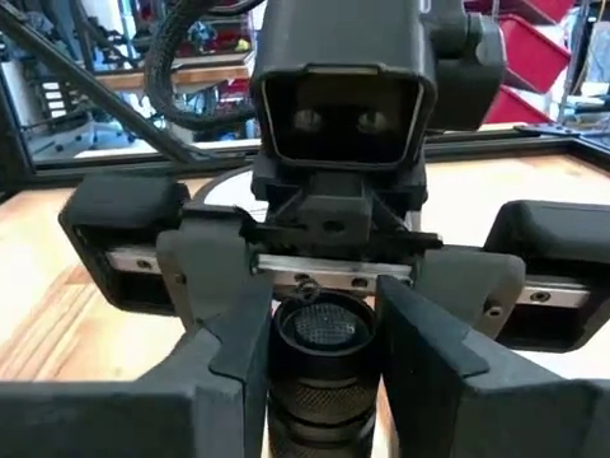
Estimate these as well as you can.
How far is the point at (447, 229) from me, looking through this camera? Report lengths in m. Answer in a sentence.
The camera sees the point at (447, 229) at a depth of 0.420 meters.

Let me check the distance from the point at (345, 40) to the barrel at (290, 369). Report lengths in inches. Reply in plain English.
Straight-line distance, the point at (345, 40) to the barrel at (290, 369): 3.7 inches.

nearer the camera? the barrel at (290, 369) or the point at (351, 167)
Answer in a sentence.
Of the two, the barrel at (290, 369) and the point at (351, 167), the one nearest the camera is the barrel at (290, 369).

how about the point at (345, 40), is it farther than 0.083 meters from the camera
Yes

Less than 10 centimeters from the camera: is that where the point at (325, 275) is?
No

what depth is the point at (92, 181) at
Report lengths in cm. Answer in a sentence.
Relative to the camera, the point at (92, 181) sits at a depth of 15.4 centimeters.

